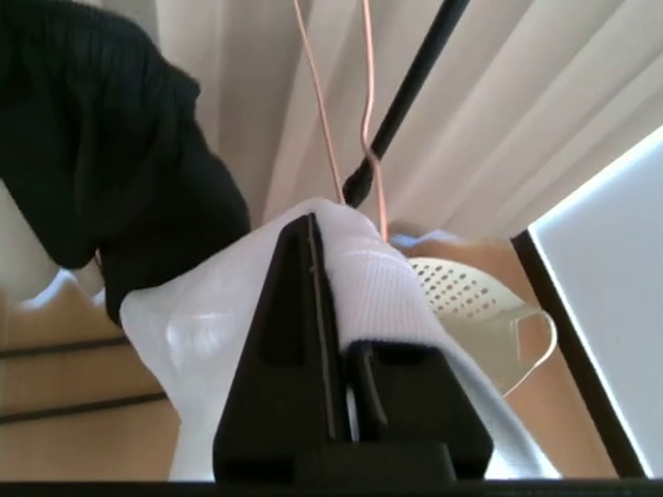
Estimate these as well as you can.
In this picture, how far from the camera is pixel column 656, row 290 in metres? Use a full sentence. Measured from the camera, pixel column 656, row 290 is 1.26 m away.
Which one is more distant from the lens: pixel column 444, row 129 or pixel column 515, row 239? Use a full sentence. For pixel column 444, row 129 versus pixel column 515, row 239, the deeper object is pixel column 515, row 239.
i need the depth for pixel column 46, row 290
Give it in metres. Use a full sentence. Along the camera's viewing axis, pixel column 46, row 290 is 1.23 m out.
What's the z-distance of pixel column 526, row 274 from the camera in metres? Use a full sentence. The scene depth at pixel column 526, row 274 is 1.67 m.
